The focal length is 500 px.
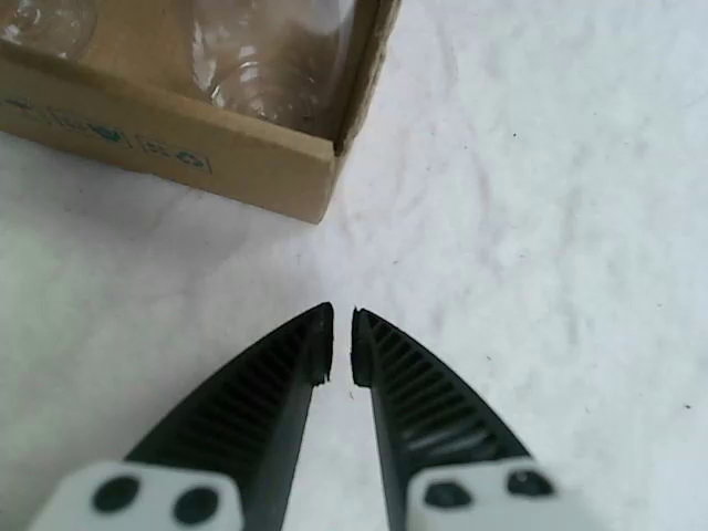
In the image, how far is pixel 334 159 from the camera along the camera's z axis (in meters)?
0.110

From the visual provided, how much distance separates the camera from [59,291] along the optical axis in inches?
5.84

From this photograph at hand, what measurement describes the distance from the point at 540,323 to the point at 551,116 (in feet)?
0.260

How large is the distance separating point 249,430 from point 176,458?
13 millimetres

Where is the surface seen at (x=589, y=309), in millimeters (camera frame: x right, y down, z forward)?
(77, 15, 173)

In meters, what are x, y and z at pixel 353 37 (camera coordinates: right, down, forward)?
(-0.004, -0.083, 0.182)

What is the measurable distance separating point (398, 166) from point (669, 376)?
11.8 centimetres

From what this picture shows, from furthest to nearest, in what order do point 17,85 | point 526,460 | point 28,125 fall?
point 28,125 → point 17,85 → point 526,460

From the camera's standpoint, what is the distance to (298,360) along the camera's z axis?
114mm

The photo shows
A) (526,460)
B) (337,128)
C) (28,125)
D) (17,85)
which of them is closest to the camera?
(526,460)

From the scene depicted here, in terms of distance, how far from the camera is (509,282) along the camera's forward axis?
0.171 m

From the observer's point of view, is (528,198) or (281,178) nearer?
(281,178)

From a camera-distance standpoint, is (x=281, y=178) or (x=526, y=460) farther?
(x=281, y=178)

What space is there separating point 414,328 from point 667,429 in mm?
91

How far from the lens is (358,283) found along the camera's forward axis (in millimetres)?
163

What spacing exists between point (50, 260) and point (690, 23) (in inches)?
10.30

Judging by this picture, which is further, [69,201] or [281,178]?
[69,201]

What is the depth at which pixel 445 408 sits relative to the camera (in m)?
0.097

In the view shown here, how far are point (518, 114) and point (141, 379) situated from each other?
157mm

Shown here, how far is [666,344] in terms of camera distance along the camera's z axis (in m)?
0.174

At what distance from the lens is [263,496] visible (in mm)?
84

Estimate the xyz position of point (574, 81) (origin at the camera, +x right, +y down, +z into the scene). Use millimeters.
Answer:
(81, -72, 194)

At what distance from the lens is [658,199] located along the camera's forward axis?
18.7 cm
